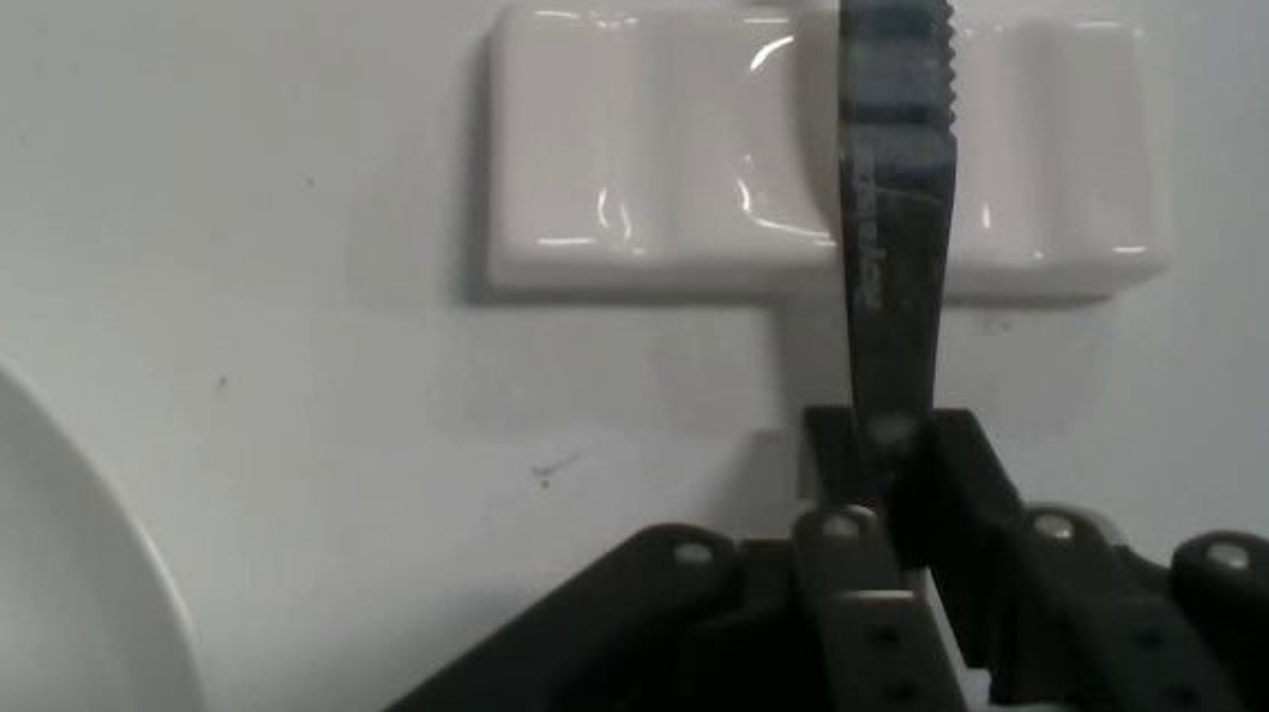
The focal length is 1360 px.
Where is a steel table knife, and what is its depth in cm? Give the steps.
Position in the image: (891, 107)
Endpoints: (839, 79), (954, 79)
Span in the image = 954 - 839 = 115 px
Physical span ≈ 1.6 cm
Depth = focal length × physical span / span in the image = 1360 × 1.6 / 115 = 18.9 cm
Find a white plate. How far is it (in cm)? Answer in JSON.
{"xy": [34, 580], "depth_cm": 18.8}
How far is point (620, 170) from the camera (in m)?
0.198
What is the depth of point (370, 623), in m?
0.204
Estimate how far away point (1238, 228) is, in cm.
22.7
